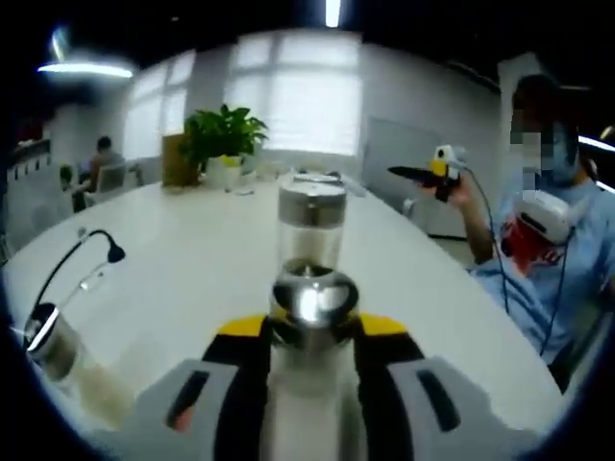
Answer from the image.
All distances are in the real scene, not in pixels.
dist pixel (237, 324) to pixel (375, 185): 2.1 m
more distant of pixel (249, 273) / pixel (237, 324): pixel (249, 273)
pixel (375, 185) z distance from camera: 2.0 m
